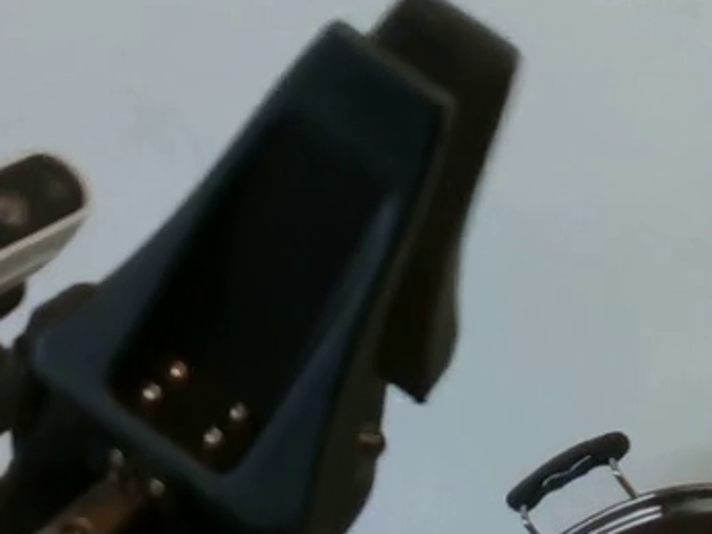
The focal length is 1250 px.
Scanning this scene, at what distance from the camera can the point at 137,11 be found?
0.907m

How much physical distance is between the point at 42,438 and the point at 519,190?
0.624m

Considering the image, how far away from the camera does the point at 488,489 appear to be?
103.5 centimetres

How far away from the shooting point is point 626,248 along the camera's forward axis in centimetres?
77.2

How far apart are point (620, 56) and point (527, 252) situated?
179 mm

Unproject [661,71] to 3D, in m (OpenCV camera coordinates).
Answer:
(0.168, -0.108, 0.680)

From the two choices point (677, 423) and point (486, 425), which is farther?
point (486, 425)

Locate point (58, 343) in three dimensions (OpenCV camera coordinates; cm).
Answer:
(-4.6, 1.2, 19.8)

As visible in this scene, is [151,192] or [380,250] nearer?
[380,250]

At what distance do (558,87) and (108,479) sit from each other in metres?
0.567

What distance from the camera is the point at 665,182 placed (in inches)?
28.44

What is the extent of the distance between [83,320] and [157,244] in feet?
0.055

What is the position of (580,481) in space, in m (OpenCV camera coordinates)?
(0.149, 0.143, 0.823)

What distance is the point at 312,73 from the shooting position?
187 mm

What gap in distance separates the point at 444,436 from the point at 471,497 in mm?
68

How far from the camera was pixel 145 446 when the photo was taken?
199 mm

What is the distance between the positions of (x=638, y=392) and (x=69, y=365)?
69.1 cm

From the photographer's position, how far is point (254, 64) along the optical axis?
2.837 feet

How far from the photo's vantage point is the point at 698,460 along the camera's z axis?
0.845 meters

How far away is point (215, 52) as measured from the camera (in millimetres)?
881

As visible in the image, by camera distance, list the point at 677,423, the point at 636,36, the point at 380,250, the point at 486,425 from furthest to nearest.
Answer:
the point at 486,425
the point at 677,423
the point at 636,36
the point at 380,250

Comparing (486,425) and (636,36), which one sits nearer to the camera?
(636,36)

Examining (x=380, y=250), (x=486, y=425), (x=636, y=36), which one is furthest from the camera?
(x=486, y=425)
